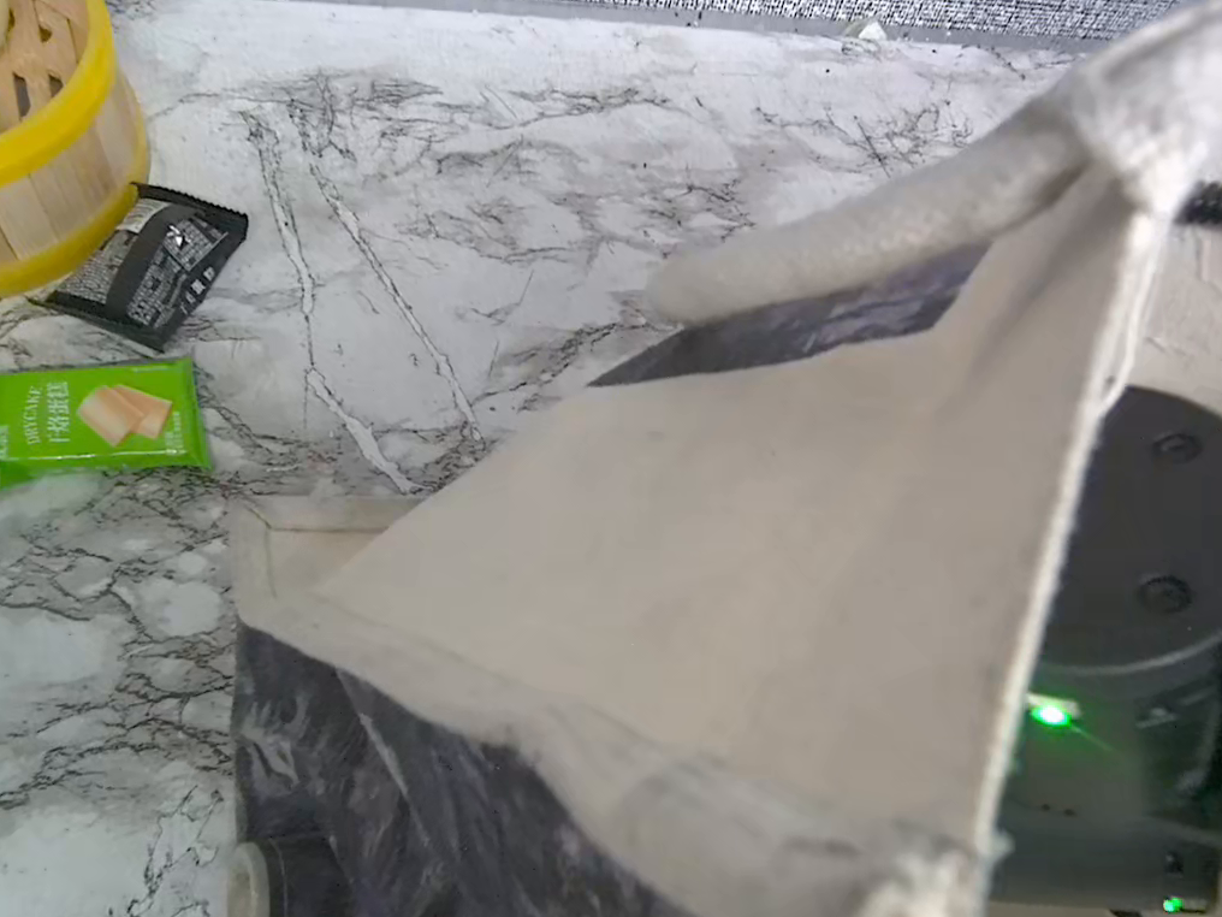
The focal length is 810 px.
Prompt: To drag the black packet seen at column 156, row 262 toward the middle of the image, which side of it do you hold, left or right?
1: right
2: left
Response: 1: right

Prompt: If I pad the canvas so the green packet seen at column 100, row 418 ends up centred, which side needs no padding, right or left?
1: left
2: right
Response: 2: right

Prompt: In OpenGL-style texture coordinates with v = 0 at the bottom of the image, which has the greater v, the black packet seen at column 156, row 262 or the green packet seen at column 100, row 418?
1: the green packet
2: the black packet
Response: 2: the black packet

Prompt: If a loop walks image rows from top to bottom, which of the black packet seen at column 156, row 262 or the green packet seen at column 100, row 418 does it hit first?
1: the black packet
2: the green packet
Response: 1: the black packet

